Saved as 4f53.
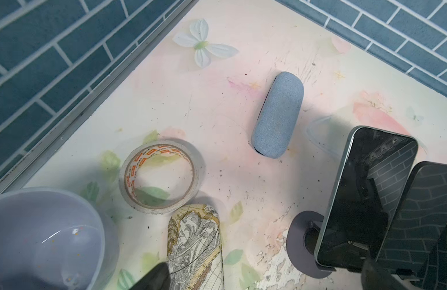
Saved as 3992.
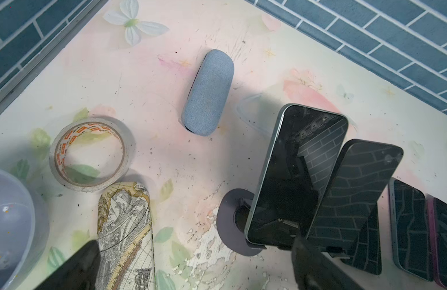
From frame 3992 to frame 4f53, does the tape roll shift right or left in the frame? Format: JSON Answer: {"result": "right"}
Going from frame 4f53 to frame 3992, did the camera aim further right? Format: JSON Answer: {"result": "yes"}
